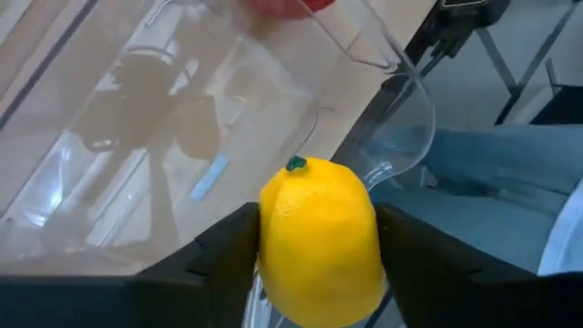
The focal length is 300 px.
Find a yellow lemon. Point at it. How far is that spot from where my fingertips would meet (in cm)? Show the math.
Where the fingertips would meet: pixel (320, 218), depth: about 11.0 cm
Yellow lemon: pixel (318, 241), depth: about 8.7 cm
Forward = object depth - fingertip depth = 8.7 - 11.0 = -2.3 cm
Right of the fingertips: about -0.3 cm
Down from the fingertips: about 0.3 cm
Straight-line distance = sqrt(forward^2 + right^2 + down^2) = sqrt((-2.3)^2 + (-0.3)^2 + 0.3^2) = 2.3 cm
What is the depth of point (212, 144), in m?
0.232
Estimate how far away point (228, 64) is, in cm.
22.0
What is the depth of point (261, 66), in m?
0.233
